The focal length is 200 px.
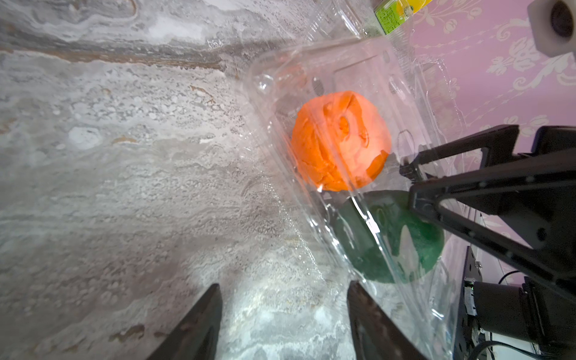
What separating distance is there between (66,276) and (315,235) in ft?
0.45

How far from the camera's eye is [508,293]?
27.7 centimetres

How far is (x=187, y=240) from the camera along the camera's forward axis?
107 millimetres

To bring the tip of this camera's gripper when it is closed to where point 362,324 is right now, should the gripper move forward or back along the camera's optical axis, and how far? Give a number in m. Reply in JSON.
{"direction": "back", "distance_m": 0.017}

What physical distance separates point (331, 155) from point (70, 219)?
0.413 ft

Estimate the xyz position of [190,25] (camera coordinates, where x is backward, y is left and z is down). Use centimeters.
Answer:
(-13.4, 6.3, -9.4)

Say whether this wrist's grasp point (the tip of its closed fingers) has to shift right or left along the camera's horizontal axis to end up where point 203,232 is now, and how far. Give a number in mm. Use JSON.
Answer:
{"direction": "left", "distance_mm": 46}

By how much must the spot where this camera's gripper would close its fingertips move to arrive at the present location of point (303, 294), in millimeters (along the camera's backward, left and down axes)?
(-49, -12, 28)

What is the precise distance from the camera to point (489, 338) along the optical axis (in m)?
0.29

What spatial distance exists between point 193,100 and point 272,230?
3.67 inches

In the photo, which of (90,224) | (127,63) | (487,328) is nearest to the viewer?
(90,224)

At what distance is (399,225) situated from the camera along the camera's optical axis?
0.13m

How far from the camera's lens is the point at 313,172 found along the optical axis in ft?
0.42

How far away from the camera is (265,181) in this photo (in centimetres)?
14.4

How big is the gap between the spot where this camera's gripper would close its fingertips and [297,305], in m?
0.06

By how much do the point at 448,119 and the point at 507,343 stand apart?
0.43m

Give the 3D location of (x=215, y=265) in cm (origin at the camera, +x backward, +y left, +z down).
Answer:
(-11.3, 3.9, 4.6)

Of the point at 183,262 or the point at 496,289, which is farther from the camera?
the point at 496,289

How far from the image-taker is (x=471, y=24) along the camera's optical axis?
427mm

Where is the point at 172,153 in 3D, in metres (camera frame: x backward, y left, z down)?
(-0.111, 0.062, -0.012)

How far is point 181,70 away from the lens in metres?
0.12

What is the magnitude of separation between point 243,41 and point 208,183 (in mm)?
111

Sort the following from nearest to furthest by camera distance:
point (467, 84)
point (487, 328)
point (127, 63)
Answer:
point (127, 63) < point (487, 328) < point (467, 84)

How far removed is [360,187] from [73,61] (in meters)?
0.16

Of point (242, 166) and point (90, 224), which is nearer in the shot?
point (90, 224)

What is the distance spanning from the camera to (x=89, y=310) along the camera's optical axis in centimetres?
8.1

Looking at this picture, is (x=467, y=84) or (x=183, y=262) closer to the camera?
(x=183, y=262)
